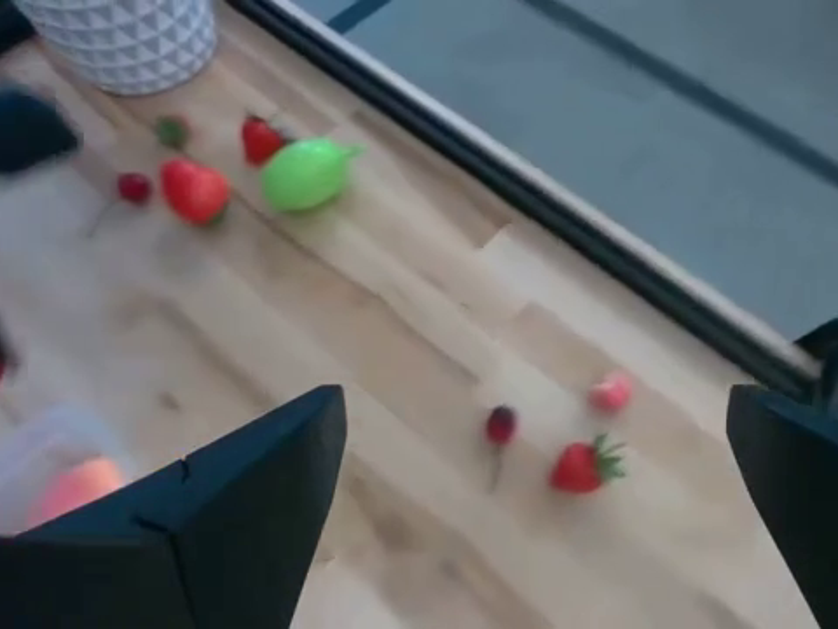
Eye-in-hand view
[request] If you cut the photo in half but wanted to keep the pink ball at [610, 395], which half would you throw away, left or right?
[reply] left
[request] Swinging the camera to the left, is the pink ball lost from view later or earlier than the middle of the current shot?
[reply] earlier
